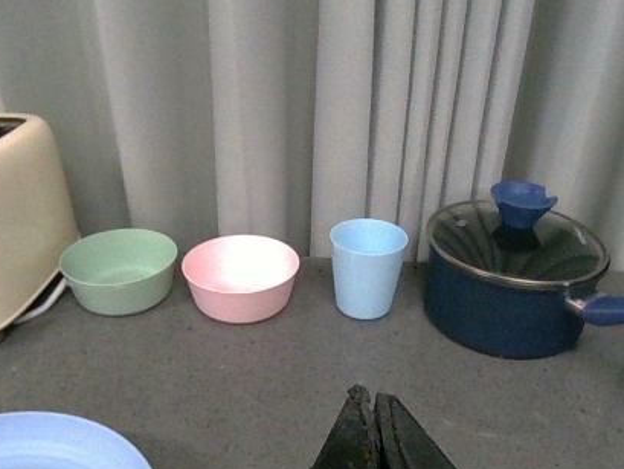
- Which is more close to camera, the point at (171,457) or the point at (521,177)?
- The point at (171,457).
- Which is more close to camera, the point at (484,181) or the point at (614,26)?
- The point at (614,26).
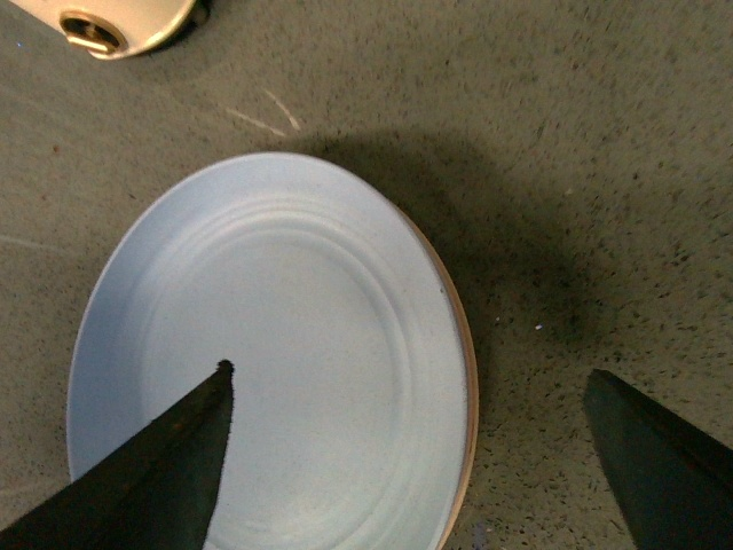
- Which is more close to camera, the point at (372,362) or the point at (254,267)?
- The point at (372,362).
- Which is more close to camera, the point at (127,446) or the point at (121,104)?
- The point at (127,446).
